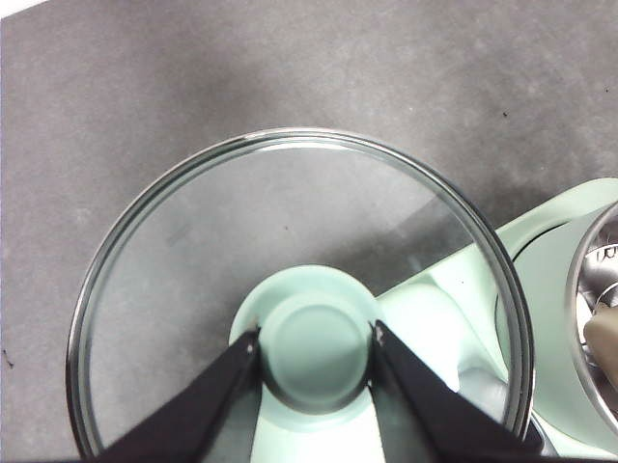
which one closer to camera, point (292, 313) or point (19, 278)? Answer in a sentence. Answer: Point (292, 313) is closer to the camera.
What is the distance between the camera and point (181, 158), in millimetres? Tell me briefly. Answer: Approximately 376 mm.
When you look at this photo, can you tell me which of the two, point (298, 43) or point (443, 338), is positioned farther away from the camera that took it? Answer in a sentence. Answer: Point (298, 43) is the more distant one.
